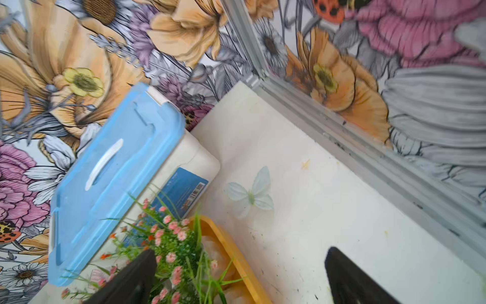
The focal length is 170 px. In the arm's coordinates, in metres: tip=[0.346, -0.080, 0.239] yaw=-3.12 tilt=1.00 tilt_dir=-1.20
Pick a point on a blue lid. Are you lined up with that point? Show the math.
Blue lid: at (140, 134)
Spot straight below the gripper: (304, 250)
Error right in the image ≈ -0.217 m
Error up in the image ≈ 0.165 m
Image right, in the arm's axes = (cos(yaw), sin(yaw)) = (cos(-3.12), sin(-3.12)) = (-1.000, -0.022)
Image up, in the arm's axes = (-sin(yaw), cos(yaw)) = (0.022, -1.000)
Move = error right · image right + error up · image up = -0.217 · (-1.000, -0.022) + 0.165 · (0.022, -1.000) = (0.221, -0.160) m
Target = tip + move = (0.346, -0.080) + (0.221, -0.160) = (0.567, -0.240) m
Length of the move = √(0.221² + (-0.160)²) = 0.273 m
Lined up (within 0.02 m)? 0.273 ≥ 0.02, so no
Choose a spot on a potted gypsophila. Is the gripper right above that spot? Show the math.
Potted gypsophila: at (189, 278)
Spot straight below the gripper: (304, 250)
Error right in the image ≈ -0.114 m
Error up in the image ≈ -0.028 m
Image right, in the arm's axes = (cos(yaw), sin(yaw)) = (cos(-3.12), sin(-3.12)) = (-1.000, -0.022)
Image up, in the arm's axes = (-sin(yaw), cos(yaw)) = (0.022, -1.000)
Move = error right · image right + error up · image up = -0.114 · (-1.000, -0.022) + (-0.028) · (0.022, -1.000) = (0.113, 0.031) m
Target = tip + move = (0.346, -0.080) + (0.113, 0.031) = (0.459, -0.049) m
Length of the move = √(0.113² + 0.031²) = 0.117 m
Lined up (within 0.02 m)? 0.117 ≥ 0.02, so no
